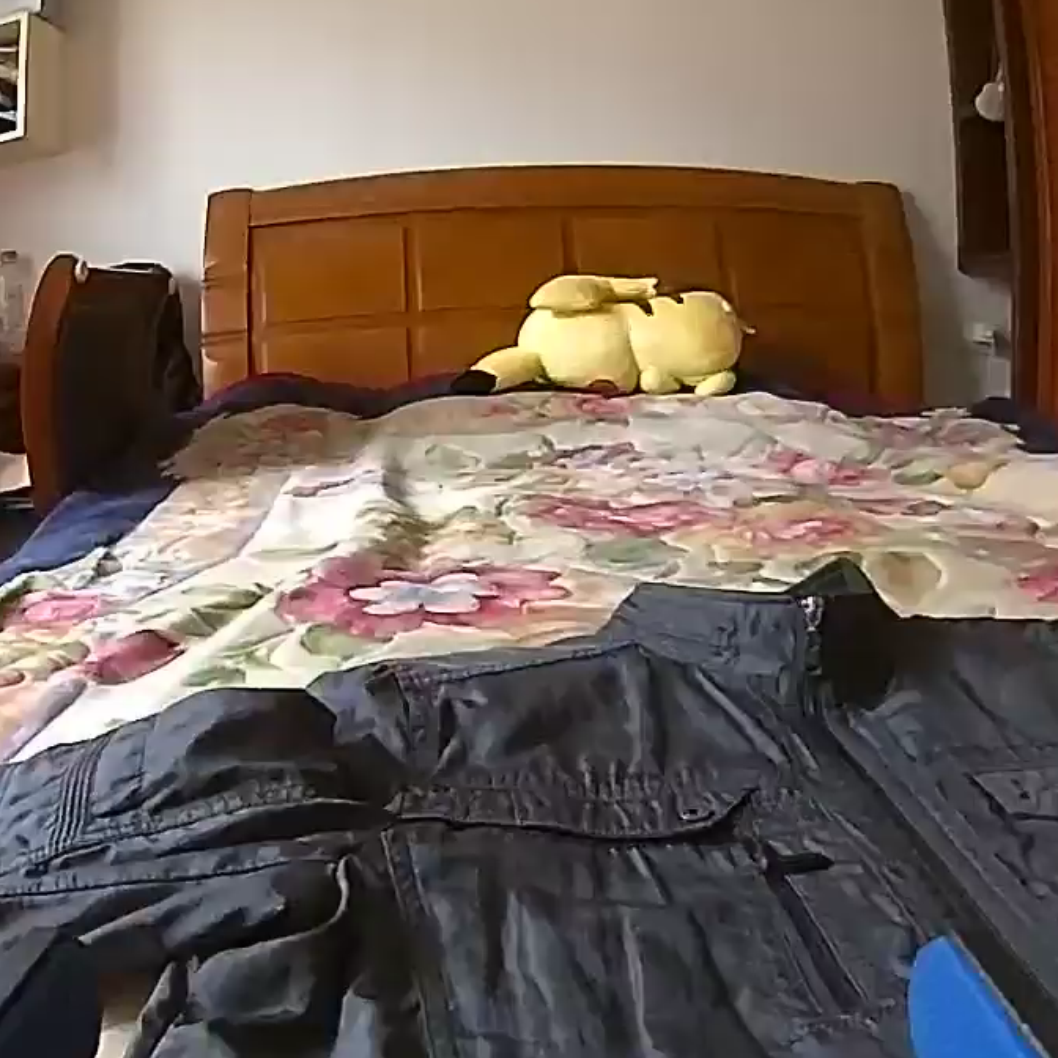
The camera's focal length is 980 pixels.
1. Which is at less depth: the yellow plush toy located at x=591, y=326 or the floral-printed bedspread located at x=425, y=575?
The floral-printed bedspread.
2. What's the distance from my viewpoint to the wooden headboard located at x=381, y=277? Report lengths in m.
About 1.76 metres.
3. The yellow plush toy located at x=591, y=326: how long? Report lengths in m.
About 0.37 metres.
